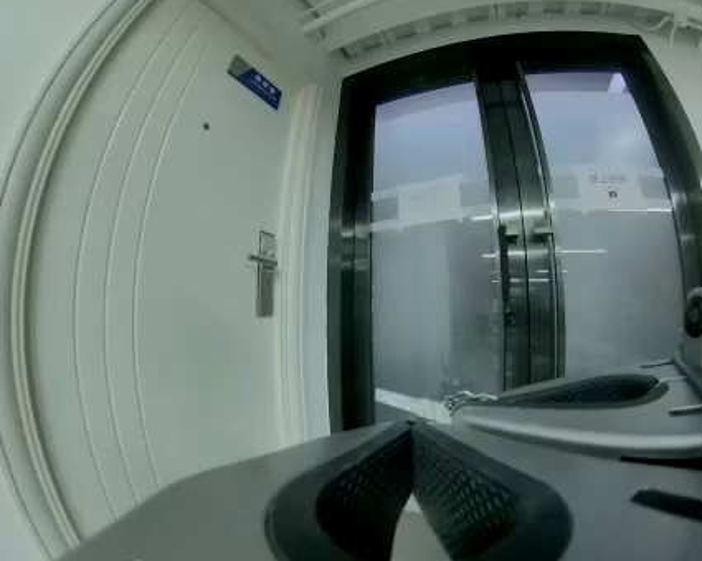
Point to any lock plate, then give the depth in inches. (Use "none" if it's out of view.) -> [265, 274], 38 inches
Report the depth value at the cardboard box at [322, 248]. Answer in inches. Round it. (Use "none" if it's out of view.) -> none
